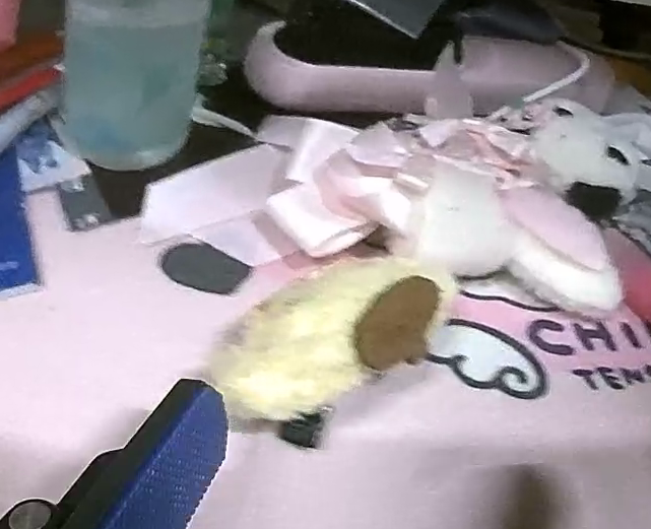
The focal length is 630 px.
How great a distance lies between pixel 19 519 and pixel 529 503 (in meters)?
0.114

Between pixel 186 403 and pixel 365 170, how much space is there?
0.102 metres

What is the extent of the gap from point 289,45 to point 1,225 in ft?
0.437

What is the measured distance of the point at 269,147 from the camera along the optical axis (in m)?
0.222

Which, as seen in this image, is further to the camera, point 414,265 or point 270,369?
point 414,265

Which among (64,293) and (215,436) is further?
(64,293)

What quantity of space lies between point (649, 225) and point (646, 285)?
0.048 metres

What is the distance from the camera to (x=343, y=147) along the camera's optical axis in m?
0.198

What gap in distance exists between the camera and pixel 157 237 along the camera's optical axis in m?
0.190

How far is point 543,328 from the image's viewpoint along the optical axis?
0.612 feet

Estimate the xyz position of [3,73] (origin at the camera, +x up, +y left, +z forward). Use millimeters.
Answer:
(68, 128, 210)

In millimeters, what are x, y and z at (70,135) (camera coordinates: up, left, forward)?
(42, 91, 203)

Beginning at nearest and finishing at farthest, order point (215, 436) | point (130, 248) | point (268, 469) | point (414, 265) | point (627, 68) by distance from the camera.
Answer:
point (215, 436) → point (268, 469) → point (414, 265) → point (130, 248) → point (627, 68)

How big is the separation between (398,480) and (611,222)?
148mm

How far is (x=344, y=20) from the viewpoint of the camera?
9.67 inches

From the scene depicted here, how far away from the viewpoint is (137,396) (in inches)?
5.78

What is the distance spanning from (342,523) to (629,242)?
14.4 centimetres

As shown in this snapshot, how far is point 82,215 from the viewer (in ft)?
0.619

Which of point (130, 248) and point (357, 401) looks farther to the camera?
point (130, 248)

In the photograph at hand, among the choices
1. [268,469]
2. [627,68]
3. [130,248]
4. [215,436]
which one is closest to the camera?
[215,436]

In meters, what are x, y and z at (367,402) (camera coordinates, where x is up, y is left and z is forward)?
(-0.035, -0.010, 0.157)

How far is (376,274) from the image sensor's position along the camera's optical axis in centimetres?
15.2

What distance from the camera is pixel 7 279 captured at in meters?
0.163
